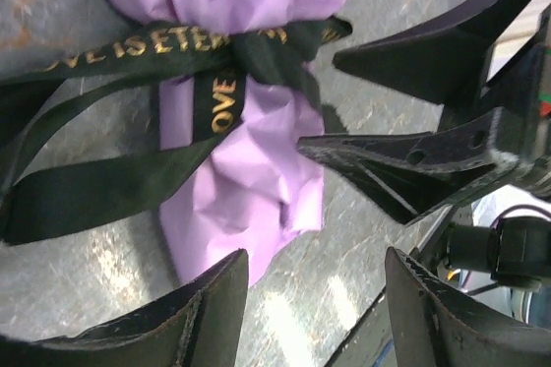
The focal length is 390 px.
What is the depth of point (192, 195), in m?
0.188
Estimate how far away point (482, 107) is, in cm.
19.0
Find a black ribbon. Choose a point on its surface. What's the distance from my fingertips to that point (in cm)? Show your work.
Where the fingertips would meet: pixel (316, 259), depth ≈ 14.9 cm
Black ribbon: pixel (64, 200), depth ≈ 15.1 cm
Forward = object depth − fingertip depth = 15.1 − 14.9 = 0.2 cm
Right of the fingertips ≈ -10.0 cm
Down from the fingertips ≈ -2.3 cm
Total distance = √(forward² + right² + down²) = √(0.2² + (-10.0)² + (-2.3)²) = 10.3 cm
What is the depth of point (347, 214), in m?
0.359
